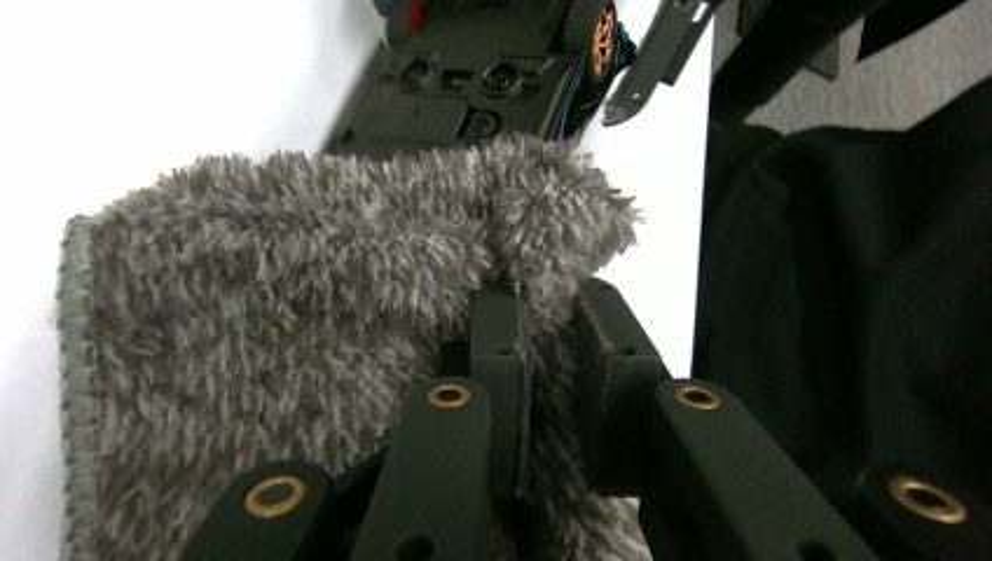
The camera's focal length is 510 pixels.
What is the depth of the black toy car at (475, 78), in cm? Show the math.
Real span ≈ 7.4 cm
Opposite edges: (363, 78), (611, 78)
Span in the image = 611 − 363 = 248 px
Depth = focal length × real span ÷ span in the image = 510 × 7.4 ÷ 248 = 15.2 cm
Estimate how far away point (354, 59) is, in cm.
17.3
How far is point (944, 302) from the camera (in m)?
0.24
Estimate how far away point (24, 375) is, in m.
0.13
